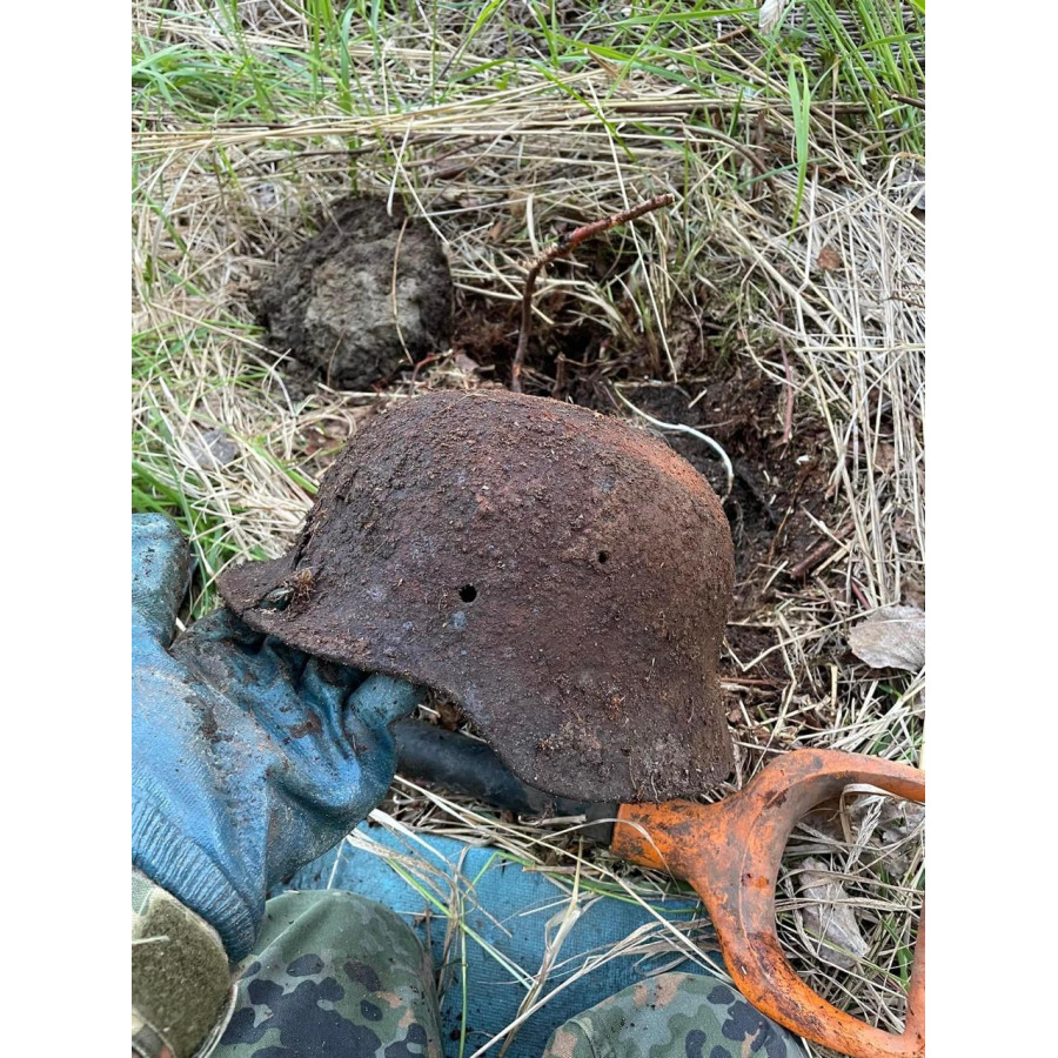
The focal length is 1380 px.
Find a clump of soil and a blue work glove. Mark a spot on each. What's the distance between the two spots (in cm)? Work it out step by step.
Clump of soil: pixel (361, 295), depth ≈ 95.6 cm
Blue work glove: pixel (241, 748), depth ≈ 64.9 cm
Offset across the image ≈ 26.4 cm
Depth offset = 95.6 - 64.9 = 30.7 cm
Total distance = sqrt(offset across the image^2 + depth offset^2) = sqrt(26.4^2 + 30.7^2) = 40.5 cm
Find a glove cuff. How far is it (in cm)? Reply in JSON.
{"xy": [192, 878], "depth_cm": 60.7}
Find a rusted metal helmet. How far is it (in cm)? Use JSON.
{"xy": [523, 588], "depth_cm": 65.0}
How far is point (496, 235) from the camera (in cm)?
98.7
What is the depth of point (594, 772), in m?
0.65
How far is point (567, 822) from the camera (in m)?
0.80
